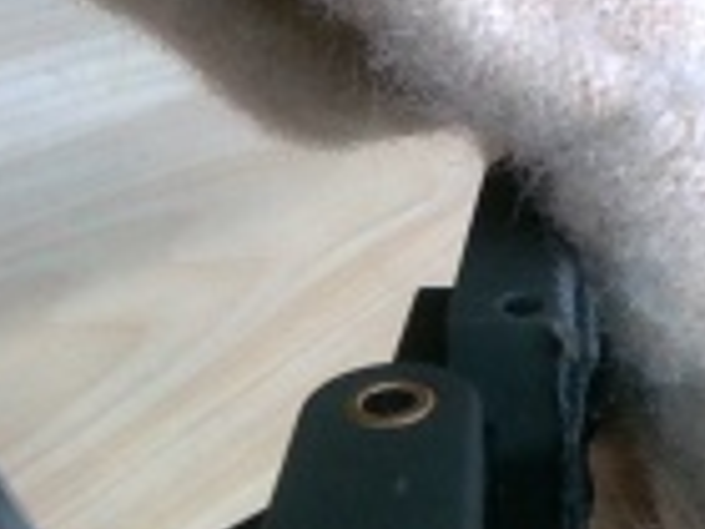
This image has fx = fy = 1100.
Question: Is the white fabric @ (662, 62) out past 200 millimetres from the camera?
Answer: no

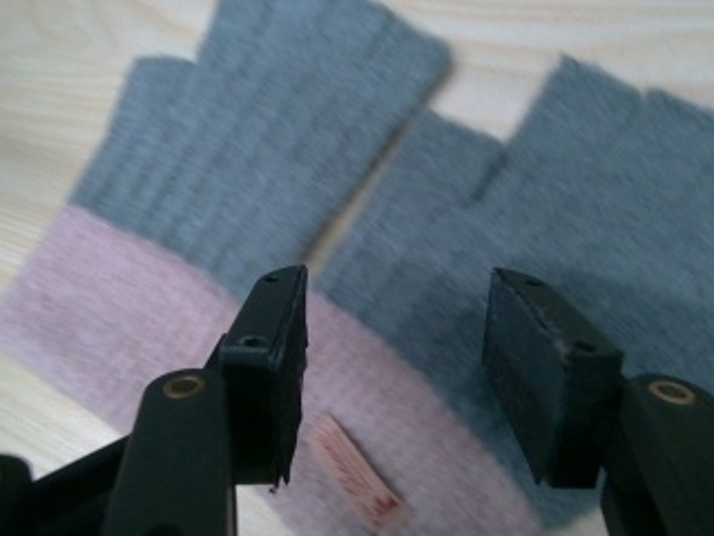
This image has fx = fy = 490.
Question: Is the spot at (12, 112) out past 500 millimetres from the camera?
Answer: no

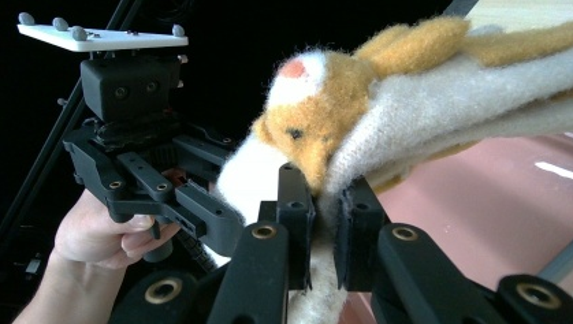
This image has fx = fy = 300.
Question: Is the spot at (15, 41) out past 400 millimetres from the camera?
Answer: yes

